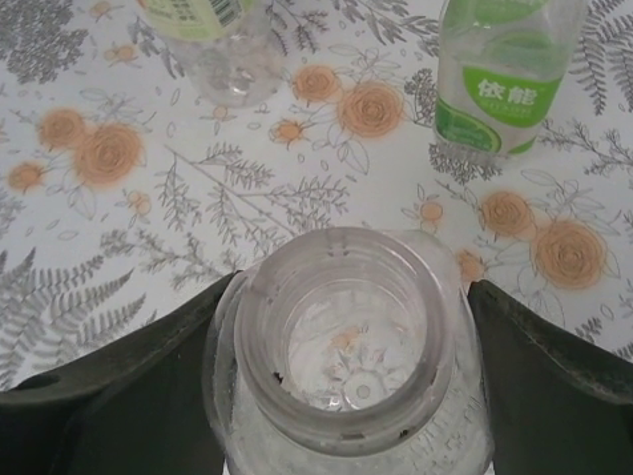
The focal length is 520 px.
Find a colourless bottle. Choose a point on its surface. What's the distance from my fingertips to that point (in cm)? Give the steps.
Where the fingertips would meet: at (358, 289), depth ≈ 14.9 cm
Colourless bottle: at (513, 13), depth ≈ 19.8 cm
Forward = object depth − fingertip depth = 19.8 − 14.9 = 4.9 cm
Right of the fingertips ≈ 5.9 cm
Down from the fingertips ≈ -9.8 cm
Straight-line distance = √(forward² + right² + down²) = √(4.9² + 5.9² + (-9.8)²) = 12.4 cm
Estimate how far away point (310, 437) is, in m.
0.113
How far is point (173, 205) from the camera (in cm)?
32.2
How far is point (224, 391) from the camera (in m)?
0.120
